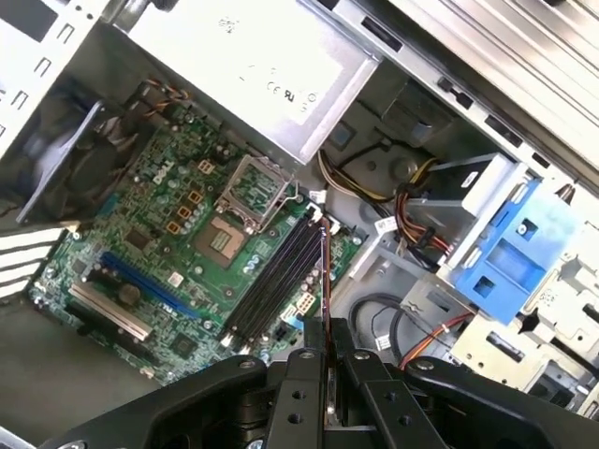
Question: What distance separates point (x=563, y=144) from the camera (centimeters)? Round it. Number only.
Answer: 22

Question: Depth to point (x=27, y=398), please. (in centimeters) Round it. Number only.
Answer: 27

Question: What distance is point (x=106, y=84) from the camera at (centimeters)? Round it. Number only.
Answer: 25

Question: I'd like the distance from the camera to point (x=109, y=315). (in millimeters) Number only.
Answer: 355

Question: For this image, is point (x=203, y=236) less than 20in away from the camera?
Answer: Yes.

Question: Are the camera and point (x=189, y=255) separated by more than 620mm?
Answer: No.

